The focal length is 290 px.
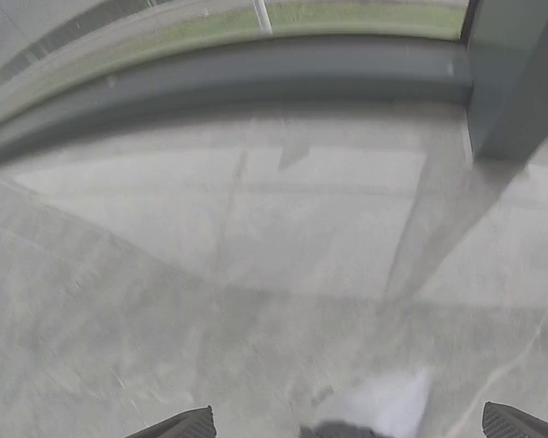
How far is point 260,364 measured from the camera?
0.786 feet

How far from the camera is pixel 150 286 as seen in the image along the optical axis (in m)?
0.31

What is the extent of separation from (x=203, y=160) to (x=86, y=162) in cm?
23.4

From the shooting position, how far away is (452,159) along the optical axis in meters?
0.27

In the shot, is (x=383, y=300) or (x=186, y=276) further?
(x=186, y=276)

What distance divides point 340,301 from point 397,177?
0.14 meters

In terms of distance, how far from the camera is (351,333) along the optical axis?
8.94 inches

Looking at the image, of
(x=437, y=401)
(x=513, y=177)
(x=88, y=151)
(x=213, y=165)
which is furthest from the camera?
(x=88, y=151)

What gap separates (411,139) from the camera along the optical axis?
0.29 metres

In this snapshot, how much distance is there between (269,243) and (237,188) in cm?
7.8

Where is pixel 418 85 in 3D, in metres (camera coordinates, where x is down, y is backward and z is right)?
(-0.156, -0.285, 0.153)

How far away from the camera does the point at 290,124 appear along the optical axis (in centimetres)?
34.2

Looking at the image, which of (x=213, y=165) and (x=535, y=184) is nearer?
(x=535, y=184)

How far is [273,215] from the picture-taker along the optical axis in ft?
0.97

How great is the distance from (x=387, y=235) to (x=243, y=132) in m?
0.21

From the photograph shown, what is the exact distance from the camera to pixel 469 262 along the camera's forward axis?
0.720 ft

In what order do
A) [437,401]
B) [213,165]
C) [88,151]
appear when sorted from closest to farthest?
[437,401] < [213,165] < [88,151]

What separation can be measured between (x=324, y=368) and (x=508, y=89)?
0.939ft

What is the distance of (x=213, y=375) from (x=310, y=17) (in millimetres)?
419

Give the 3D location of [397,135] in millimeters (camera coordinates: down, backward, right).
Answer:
(-96, -296, 131)

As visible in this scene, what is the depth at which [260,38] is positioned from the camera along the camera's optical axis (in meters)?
0.36

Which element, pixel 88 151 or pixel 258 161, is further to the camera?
pixel 88 151

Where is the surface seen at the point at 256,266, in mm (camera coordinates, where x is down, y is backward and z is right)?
(45, -279, -17)
